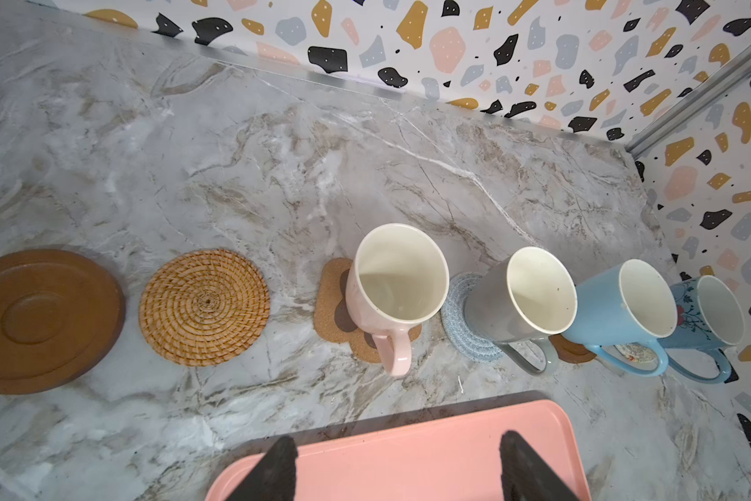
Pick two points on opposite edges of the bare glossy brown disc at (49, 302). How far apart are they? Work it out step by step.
Actual span ≈ 10.8 cm
Edge pixels: (49, 249), (49, 388)
Apparent span = 388 - 249 = 139 px
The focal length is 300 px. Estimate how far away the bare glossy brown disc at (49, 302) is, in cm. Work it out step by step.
Depth = focal length · actual span / apparent span = 300 · 10.8 / 139 = 23.3 cm
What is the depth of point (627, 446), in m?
0.391
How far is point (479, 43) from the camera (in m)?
0.446
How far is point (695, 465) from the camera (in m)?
0.417
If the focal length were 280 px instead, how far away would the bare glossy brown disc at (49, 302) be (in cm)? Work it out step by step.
Depth = focal length · actual span / apparent span = 280 · 10.8 / 139 = 21.8 cm
